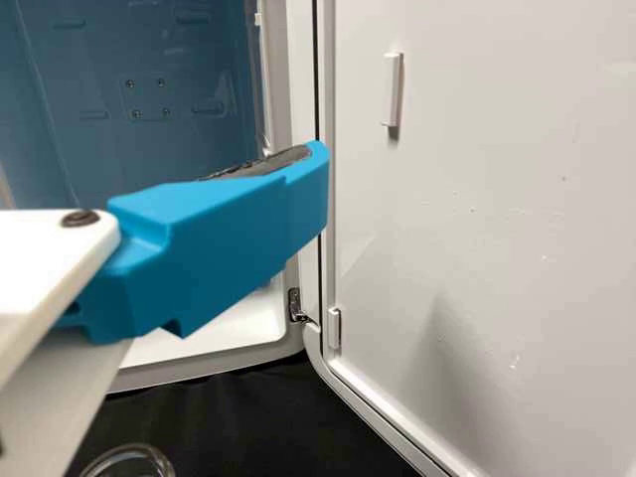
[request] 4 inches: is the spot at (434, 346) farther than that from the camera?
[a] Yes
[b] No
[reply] a
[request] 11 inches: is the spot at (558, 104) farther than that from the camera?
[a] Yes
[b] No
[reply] b
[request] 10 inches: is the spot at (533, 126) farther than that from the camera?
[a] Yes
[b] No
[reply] b
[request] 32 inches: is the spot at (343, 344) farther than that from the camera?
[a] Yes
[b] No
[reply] b
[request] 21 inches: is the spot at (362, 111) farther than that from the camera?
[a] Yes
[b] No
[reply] b
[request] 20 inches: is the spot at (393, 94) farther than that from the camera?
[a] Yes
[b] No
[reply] b
